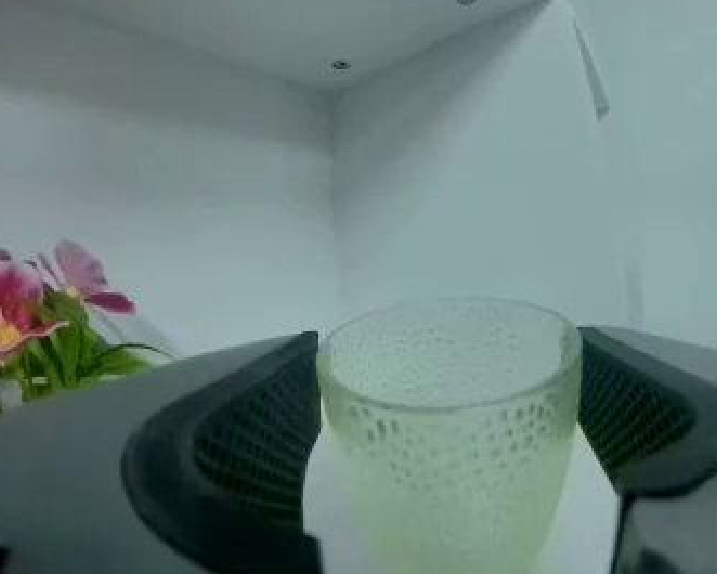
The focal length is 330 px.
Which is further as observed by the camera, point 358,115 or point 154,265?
point 358,115

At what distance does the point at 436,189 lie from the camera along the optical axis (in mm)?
227

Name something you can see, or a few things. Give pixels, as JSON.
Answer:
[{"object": "pale green dimpled cup", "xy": [449, 440]}]

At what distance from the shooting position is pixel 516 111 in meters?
0.172

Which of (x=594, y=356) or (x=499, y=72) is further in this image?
(x=499, y=72)

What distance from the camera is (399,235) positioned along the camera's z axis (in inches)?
10.15

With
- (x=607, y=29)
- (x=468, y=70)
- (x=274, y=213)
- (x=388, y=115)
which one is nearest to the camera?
(x=468, y=70)

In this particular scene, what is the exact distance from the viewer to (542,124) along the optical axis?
0.162 metres

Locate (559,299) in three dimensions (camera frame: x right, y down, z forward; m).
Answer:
(0.121, 0.014, 0.180)

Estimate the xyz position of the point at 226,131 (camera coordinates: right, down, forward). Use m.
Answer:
(-0.107, -0.113, 0.234)

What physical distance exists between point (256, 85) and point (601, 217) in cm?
28.0

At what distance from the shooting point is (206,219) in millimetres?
235

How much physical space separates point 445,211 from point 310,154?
0.140m

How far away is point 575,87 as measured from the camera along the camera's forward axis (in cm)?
14.3

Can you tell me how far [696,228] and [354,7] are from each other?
594 mm

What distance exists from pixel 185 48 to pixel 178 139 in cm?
7.1

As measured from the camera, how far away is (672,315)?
15.97 inches

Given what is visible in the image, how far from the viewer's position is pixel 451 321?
0.111m
